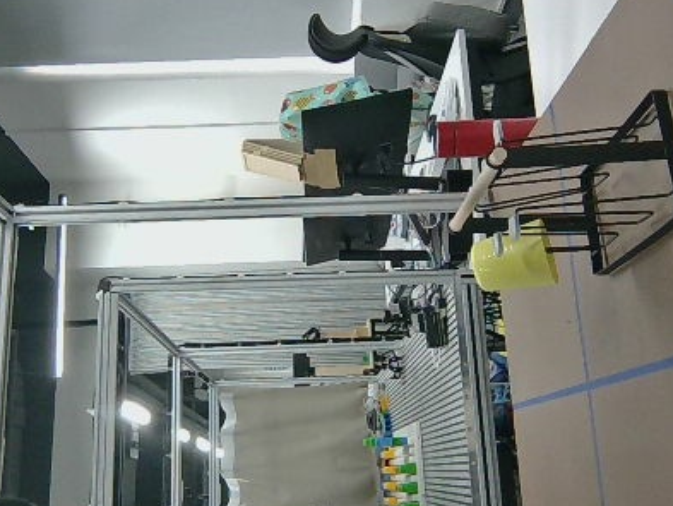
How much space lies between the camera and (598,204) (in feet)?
3.17

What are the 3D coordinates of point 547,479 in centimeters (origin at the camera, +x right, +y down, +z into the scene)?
(32.4, 34.9, 123.2)

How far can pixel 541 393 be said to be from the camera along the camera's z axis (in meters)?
1.25

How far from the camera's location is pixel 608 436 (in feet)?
3.20

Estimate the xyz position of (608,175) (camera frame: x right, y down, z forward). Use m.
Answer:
(0.318, -0.090, 0.936)

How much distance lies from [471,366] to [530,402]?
72.7 centimetres

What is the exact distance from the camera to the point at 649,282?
2.762 ft

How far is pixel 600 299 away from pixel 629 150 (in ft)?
0.90

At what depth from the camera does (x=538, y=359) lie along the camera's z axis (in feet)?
4.09

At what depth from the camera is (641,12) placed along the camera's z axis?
83.2 centimetres

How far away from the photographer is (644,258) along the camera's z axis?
33.44 inches

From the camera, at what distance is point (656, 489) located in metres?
0.84

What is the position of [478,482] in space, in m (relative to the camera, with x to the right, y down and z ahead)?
(0.346, 0.560, 1.946)

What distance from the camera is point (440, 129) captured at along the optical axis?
4.571 ft
